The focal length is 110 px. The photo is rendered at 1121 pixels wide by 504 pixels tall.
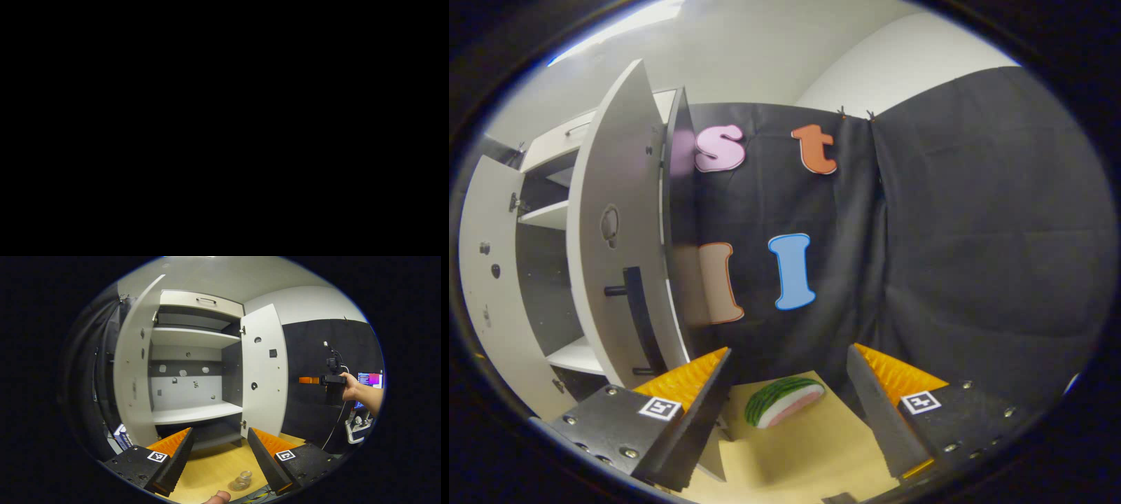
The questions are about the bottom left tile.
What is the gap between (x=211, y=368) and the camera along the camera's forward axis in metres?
0.771

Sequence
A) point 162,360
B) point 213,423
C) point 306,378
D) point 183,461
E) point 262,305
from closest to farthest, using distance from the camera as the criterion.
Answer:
1. point 183,461
2. point 162,360
3. point 213,423
4. point 306,378
5. point 262,305

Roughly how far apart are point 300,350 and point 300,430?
43.78 inches

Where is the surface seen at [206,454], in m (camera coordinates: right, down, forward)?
(-0.084, 0.514, 0.538)

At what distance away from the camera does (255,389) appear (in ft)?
1.611

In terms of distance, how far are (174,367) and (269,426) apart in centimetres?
64.3

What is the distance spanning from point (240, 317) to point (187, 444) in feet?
2.185

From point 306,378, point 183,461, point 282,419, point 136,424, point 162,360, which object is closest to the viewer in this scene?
point 183,461

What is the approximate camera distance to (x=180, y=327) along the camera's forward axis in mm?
623

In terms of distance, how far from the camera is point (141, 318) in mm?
172

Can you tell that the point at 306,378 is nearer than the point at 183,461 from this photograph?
No

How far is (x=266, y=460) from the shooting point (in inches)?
2.62

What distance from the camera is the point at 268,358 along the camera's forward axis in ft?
1.365

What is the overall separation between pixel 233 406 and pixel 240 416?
3.57 inches

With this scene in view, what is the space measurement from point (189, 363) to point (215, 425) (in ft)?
1.712

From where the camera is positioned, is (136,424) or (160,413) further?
(160,413)

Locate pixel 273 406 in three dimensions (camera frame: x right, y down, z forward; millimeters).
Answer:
(216, 111, 397)

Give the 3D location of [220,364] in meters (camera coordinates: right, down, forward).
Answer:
(0.007, -0.143, 0.803)

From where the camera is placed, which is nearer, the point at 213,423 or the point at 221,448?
the point at 221,448

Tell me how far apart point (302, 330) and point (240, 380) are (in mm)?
1278

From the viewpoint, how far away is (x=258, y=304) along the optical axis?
5.338 feet

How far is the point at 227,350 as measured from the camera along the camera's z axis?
706 mm

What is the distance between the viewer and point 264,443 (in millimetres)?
96
